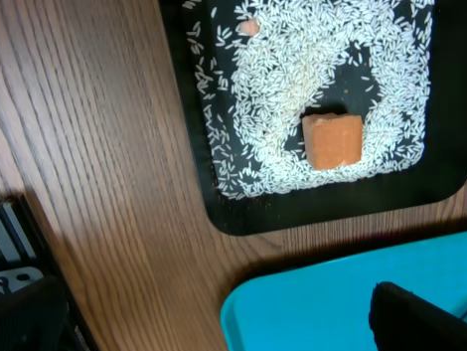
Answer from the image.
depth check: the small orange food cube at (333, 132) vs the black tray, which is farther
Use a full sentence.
Of the small orange food cube at (333, 132) and the black tray, the one with the larger depth is the black tray.

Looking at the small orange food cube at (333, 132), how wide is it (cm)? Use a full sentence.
For the small orange food cube at (333, 132), the width is 3.9 centimetres.

